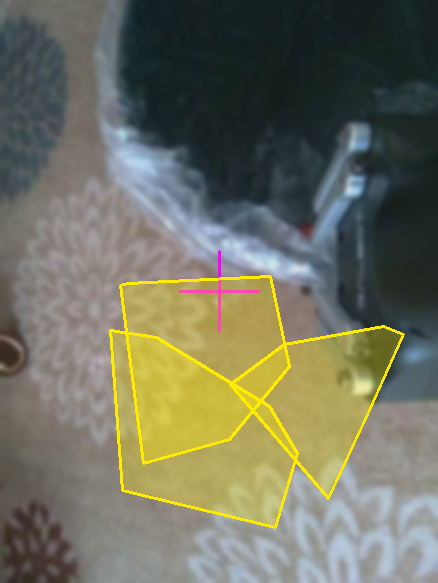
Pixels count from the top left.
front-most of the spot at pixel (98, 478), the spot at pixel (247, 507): The spot at pixel (247, 507)
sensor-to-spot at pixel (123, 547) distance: 58.3 cm
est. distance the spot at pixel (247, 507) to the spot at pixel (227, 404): 14.0 cm
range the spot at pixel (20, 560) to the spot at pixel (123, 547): 28.2 cm
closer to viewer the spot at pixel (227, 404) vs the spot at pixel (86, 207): The spot at pixel (227, 404)
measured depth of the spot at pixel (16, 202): 71.6 cm
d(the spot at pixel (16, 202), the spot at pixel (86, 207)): 19.7 cm
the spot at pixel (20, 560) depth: 69.8 cm
